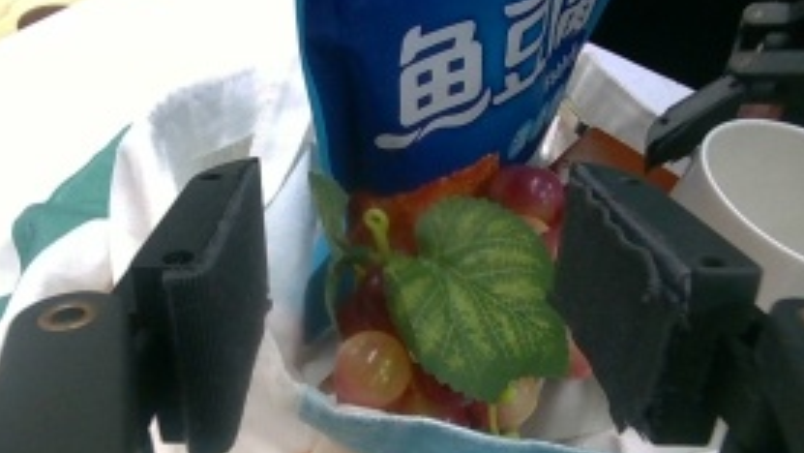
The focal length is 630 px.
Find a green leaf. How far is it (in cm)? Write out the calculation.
Location: (480, 323)
Edges: (441, 204), (506, 384)
Apparent span = √((506 − 441)² + (384 − 204)²) = 191 px
Physical span ≈ 5.1 cm
Distance = focal length × physical span / apparent span = 630 × 5.1 / 191 = 16.8 cm
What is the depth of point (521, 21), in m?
0.198
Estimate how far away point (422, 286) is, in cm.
16.3
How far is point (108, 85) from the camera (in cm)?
37.8
